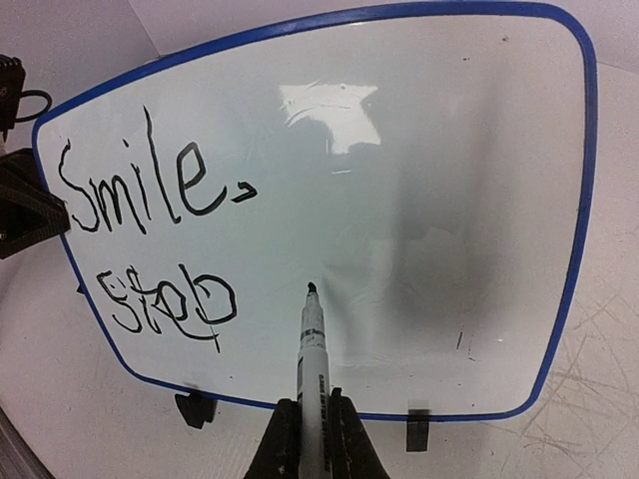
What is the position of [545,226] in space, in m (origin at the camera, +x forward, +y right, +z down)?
(0.119, 0.095, -0.006)

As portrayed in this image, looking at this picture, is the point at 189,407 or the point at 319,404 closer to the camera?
the point at 319,404

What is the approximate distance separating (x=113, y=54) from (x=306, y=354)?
0.800 metres

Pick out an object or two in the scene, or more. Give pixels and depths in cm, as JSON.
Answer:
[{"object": "marker", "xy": [312, 348], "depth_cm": 10.9}, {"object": "whiteboard", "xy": [428, 199], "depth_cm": 12.8}]

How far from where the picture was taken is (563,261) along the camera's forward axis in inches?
4.83

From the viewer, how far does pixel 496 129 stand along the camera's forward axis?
4.31 inches

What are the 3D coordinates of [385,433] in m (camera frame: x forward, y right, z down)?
(0.204, 0.049, 0.130)

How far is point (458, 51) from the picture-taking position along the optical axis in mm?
101

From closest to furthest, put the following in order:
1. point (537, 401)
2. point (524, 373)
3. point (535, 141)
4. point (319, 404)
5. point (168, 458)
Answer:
1. point (319, 404)
2. point (535, 141)
3. point (524, 373)
4. point (537, 401)
5. point (168, 458)

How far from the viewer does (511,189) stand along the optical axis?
0.117 m

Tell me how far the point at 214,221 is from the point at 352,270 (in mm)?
68

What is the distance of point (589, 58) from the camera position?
86 mm

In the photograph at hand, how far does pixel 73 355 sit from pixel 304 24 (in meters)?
0.376

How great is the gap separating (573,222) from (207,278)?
176mm

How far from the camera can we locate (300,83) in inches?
4.73

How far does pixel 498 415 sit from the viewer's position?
6.60 inches

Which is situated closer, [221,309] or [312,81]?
[312,81]

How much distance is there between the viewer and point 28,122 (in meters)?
0.462
